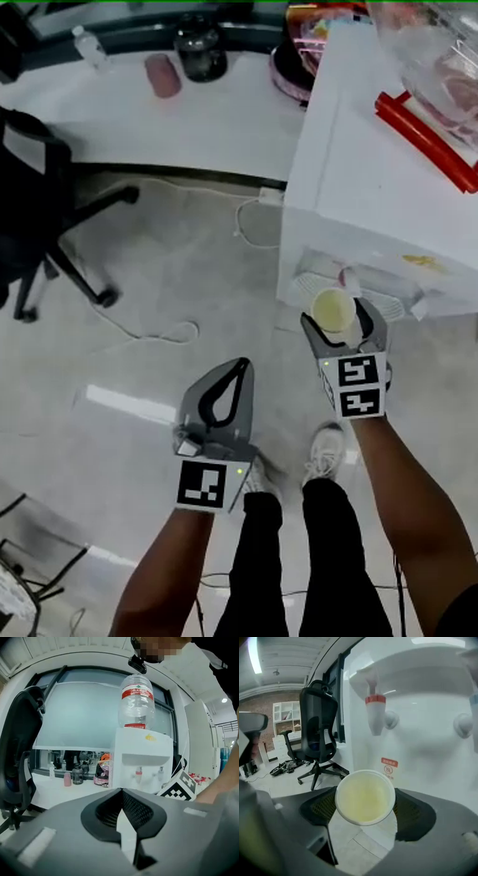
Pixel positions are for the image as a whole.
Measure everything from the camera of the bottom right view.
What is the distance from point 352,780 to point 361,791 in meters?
0.020

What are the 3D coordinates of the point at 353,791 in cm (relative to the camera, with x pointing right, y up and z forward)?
(-0.8, -4.7, 9.1)

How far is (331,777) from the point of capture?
2.951ft

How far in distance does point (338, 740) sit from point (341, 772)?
26.54 inches

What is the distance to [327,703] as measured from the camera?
0.586m

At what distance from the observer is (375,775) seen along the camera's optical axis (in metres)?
0.092

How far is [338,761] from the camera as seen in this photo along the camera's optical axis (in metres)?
1.109

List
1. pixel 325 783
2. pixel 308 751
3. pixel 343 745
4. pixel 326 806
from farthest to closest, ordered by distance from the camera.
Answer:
pixel 343 745
pixel 325 783
pixel 308 751
pixel 326 806

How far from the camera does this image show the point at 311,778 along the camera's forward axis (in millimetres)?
904

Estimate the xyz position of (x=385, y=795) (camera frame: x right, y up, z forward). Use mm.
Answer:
(33, -48, 76)

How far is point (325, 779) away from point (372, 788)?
3.032 ft

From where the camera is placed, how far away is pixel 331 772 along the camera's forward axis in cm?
86.1

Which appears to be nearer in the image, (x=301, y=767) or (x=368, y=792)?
(x=368, y=792)

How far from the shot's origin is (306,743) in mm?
545

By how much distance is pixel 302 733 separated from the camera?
0.511 m

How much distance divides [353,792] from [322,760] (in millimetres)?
671

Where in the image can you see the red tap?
[375, 711]

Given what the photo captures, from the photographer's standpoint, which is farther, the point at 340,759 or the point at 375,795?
the point at 340,759
